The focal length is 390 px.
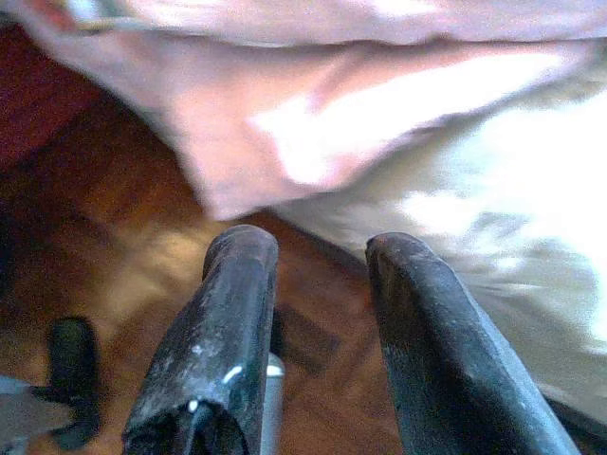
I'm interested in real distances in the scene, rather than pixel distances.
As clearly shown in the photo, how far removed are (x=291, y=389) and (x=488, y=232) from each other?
48.6cm

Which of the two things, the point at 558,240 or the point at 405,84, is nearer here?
the point at 405,84

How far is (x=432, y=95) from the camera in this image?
206 mm

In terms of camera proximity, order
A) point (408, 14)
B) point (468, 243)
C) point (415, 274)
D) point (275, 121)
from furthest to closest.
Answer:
point (468, 243) > point (275, 121) > point (408, 14) > point (415, 274)

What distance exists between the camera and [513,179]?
24.4 centimetres

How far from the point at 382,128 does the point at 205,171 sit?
0.118m

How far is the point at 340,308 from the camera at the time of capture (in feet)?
2.145

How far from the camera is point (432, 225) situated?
261 millimetres

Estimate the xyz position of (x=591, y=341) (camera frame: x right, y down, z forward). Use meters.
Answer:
(0.208, 0.082, 0.267)

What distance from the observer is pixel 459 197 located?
0.818 ft

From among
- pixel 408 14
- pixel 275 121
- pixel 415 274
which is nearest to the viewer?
pixel 415 274

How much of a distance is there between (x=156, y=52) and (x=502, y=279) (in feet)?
0.912

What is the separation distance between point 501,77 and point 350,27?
0.096m

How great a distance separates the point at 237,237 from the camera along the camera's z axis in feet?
0.281

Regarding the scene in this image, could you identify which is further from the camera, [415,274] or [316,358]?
[316,358]

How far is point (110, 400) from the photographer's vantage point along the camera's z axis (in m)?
0.594

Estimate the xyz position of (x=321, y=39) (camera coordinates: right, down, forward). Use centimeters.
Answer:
(1.0, -9.4, 18.7)

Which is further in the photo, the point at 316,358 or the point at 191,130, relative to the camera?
the point at 316,358

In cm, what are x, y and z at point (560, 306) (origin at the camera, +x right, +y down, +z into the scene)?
(18.2, 5.6, 26.2)

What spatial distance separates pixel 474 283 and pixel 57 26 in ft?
1.128

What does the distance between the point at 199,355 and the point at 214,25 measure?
18.3 centimetres

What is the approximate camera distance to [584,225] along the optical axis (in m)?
0.247

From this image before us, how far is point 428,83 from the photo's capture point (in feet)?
0.674
